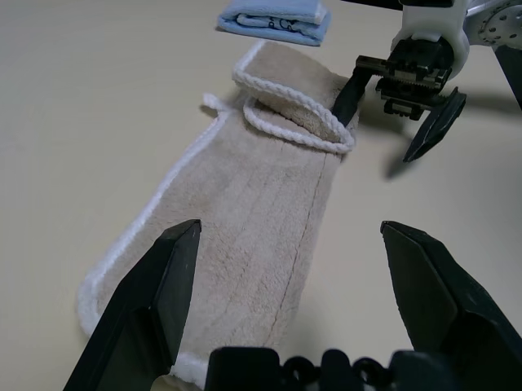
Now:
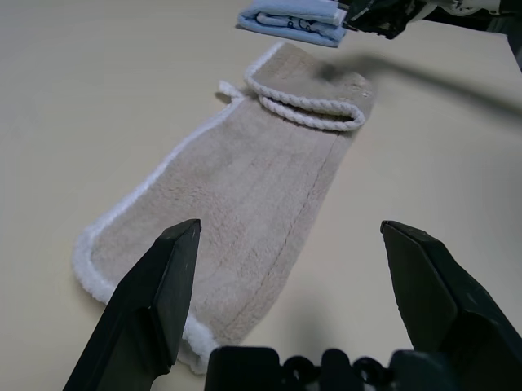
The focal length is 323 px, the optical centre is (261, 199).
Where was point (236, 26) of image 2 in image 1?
[216, 28]
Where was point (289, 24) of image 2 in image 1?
[270, 25]
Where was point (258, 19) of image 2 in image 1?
[239, 20]
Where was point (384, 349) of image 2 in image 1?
hidden
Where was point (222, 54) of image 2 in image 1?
[203, 62]
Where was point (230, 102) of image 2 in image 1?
[217, 116]
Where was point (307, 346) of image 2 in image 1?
hidden
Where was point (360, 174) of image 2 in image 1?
[357, 185]
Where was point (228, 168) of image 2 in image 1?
[226, 192]
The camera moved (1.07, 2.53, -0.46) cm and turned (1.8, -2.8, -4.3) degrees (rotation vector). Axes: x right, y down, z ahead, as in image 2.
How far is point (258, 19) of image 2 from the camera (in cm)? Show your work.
Match in image 1: (239, 20)
Lens distortion: small
Corrected for the turn = (239, 20) rotated by (-1.8, 2.8, 4.3) degrees = (268, 33)
Shift in y = 33 − 19 = 14 px
Pixels from centre = 33 − 199 = -166 px
Depth = (focal length × move down − pixels from centre × move ahead) / shift = (323 × 2.53 − (-166) × (-0.46)) / 14 = (817.19 − 76.36) / 14 = 740.83 / 14 = 52.9 cm
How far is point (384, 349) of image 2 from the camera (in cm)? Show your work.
Match in image 1: hidden, so can't triangulate
Depth ≈ 17.6 cm
